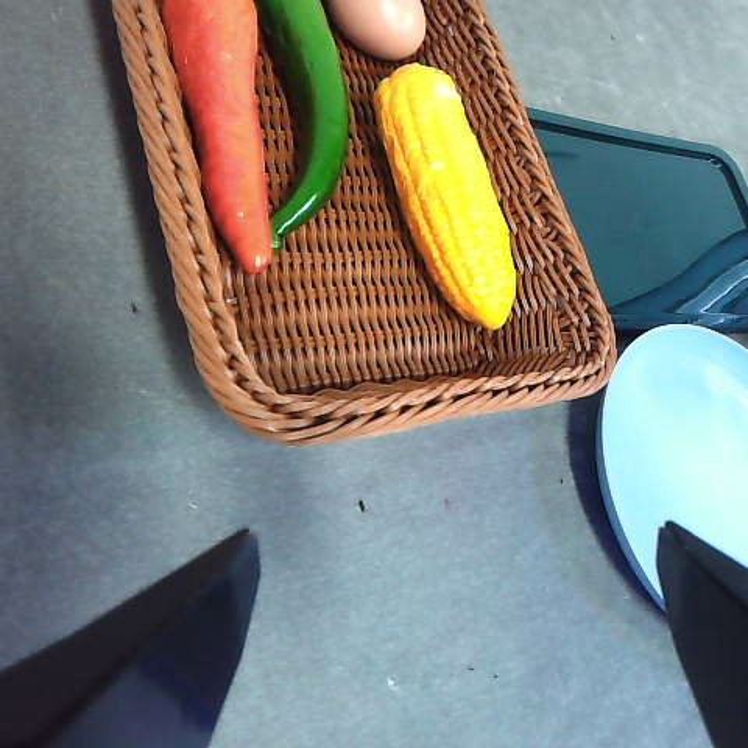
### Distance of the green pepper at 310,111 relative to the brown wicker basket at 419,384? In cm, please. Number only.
15.0

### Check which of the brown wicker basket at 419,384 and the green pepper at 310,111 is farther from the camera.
green pepper

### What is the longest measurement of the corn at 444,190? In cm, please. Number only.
13.8

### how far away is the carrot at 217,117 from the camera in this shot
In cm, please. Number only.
30.2

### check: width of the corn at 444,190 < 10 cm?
Yep

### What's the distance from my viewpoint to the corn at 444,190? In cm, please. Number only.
34.1

